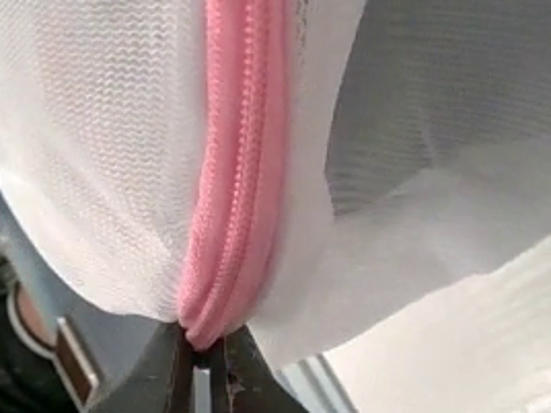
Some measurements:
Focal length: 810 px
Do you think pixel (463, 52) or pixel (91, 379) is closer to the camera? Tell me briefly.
Should be pixel (463, 52).

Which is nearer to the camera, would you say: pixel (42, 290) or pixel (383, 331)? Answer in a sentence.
That's pixel (383, 331).

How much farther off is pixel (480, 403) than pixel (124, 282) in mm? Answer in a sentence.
I'd say 113 mm.

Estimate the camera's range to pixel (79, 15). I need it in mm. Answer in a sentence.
The camera is 118 mm from pixel (79, 15).

